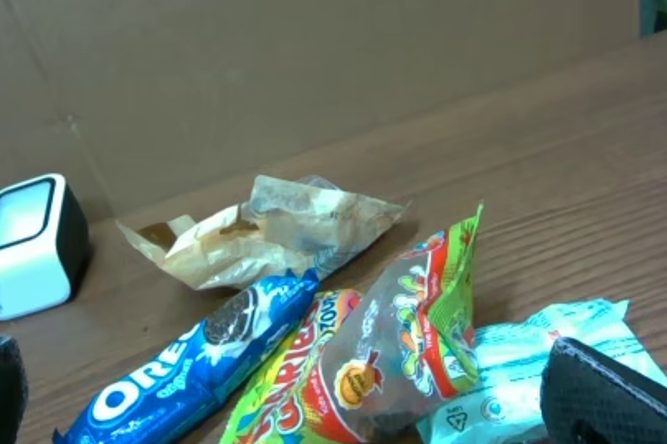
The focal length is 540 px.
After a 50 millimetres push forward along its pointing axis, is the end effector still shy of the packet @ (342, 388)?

yes

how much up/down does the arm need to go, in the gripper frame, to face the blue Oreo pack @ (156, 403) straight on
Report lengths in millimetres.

down 183 millimetres

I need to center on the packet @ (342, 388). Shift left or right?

right

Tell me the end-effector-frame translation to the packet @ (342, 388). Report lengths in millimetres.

right 29 millimetres, down 128 millimetres, forward 115 millimetres

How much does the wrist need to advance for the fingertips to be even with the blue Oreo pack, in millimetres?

about 154 millimetres

